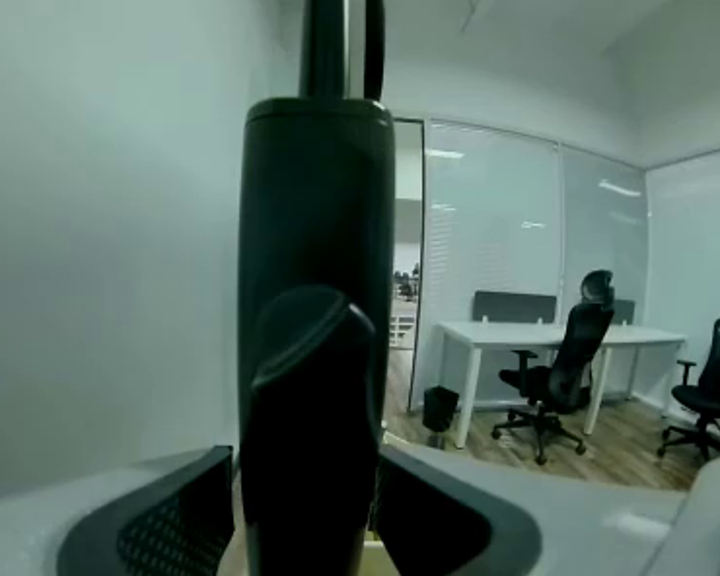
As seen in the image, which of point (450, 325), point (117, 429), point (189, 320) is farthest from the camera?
point (450, 325)

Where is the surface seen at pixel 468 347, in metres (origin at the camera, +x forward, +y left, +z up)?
(2.039, -0.768, -0.408)

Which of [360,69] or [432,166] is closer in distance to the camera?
[360,69]

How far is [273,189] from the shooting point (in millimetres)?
72

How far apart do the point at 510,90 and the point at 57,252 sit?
3170 millimetres

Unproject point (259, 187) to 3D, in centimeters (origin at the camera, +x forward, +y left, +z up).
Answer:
(7.2, 2.5, 2.7)

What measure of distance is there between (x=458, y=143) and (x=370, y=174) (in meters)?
2.615

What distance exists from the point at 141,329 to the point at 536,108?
3242 millimetres

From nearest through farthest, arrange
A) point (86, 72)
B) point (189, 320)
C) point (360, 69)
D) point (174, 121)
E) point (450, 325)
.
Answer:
point (360, 69), point (86, 72), point (174, 121), point (189, 320), point (450, 325)

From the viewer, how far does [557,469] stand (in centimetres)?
158.0

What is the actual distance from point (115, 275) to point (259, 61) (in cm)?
148.7

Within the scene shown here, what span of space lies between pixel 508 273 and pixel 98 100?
2.670m

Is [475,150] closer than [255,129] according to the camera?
No

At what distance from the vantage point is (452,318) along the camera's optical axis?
7.769 ft

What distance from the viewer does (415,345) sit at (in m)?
2.373

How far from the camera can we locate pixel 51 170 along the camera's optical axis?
1.053ft

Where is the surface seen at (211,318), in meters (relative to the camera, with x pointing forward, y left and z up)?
(1.019, 0.564, -0.112)

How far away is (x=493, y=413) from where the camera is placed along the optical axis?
7.562ft

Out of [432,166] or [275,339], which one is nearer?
[275,339]

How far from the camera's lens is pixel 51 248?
13.36 inches

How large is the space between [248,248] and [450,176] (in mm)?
2507

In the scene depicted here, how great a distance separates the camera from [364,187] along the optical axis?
0.246 ft

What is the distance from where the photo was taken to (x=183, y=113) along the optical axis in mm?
753
